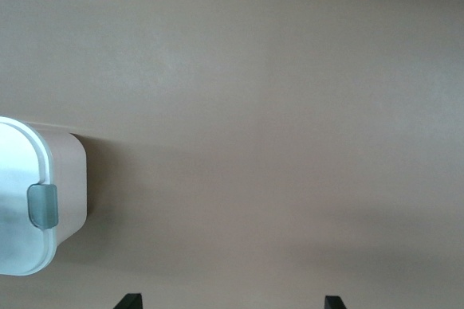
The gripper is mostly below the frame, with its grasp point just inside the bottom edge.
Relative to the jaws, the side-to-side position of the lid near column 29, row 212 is 12.2 in left.
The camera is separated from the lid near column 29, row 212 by 17.1 in.
